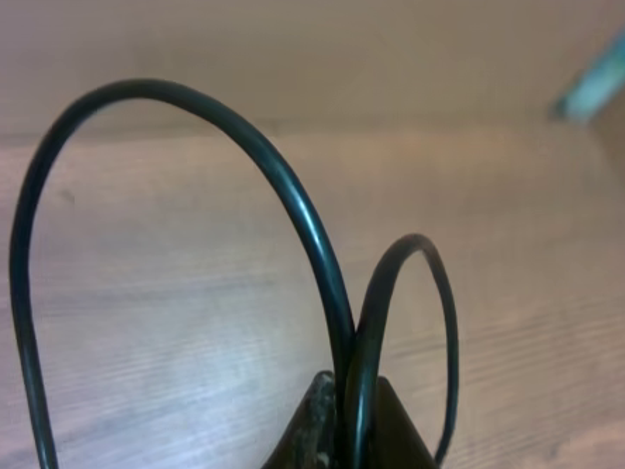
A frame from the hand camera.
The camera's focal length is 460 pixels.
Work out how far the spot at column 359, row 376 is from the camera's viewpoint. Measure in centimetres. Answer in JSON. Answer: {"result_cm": 8}
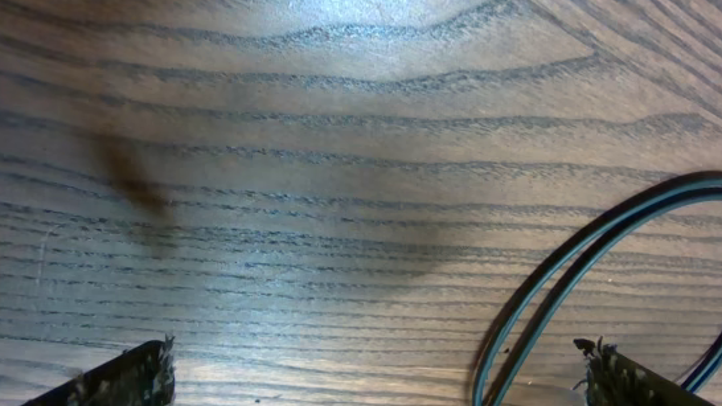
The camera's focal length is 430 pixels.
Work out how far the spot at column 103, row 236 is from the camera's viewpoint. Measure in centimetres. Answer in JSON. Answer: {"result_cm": 11}
